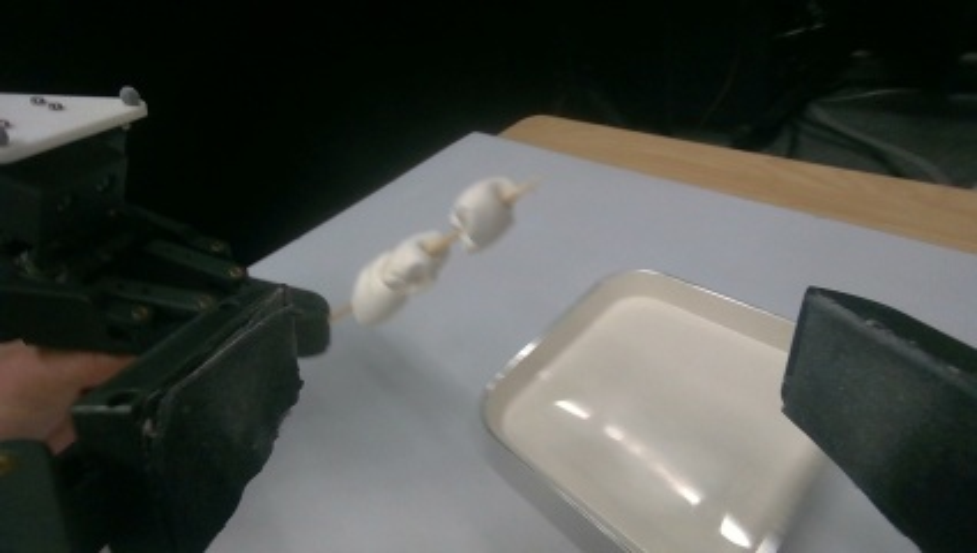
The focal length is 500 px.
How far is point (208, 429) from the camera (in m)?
0.063
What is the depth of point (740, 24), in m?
1.312
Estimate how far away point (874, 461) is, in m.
0.073
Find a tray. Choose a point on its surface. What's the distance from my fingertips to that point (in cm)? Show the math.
Where the fingertips would meet: pixel (527, 305), depth ≈ 11.2 cm
Tray: pixel (632, 402), depth ≈ 27.2 cm
Ahead = object depth − fingertip depth = 27.2 − 11.2 = 16.0 cm
Right of the fingertips ≈ 7.0 cm
Down from the fingertips ≈ 6.2 cm
Distance = √(ahead² + right² + down²) = √(16.0² + 7.0² + 6.2²) = 18.5 cm
